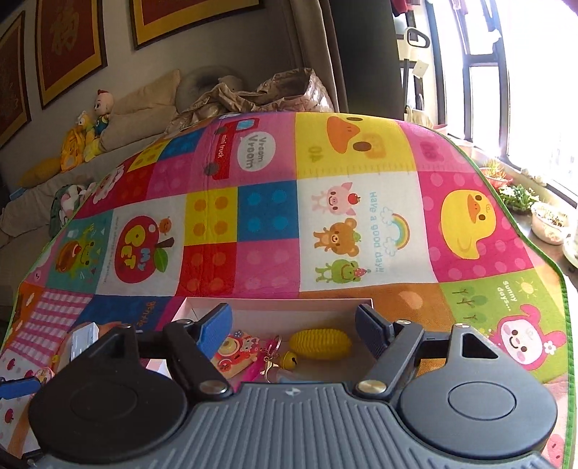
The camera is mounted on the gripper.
Q: need distance the point at x=289, y=358 to the spot at x=229, y=56
Answer in cm.
A: 128.3 cm.
Q: Does the spot at x=489, y=269 appear deeper in the image than the point at x=289, y=358? Reply YES or NO.
A: YES.
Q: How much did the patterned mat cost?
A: Can't tell from the photo.
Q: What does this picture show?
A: A robot gripper's dark jaws are in front of an open bin of small items on a colorful, cartoon-patterned mat, in a room with a couch and a bright window.
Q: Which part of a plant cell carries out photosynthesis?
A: The chloroplast
Q: From where the camera stands, is the play mat at x=267, y=213 or the point at x=319, y=343 closer?
A: The point at x=319, y=343.
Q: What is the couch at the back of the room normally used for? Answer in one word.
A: Sitting
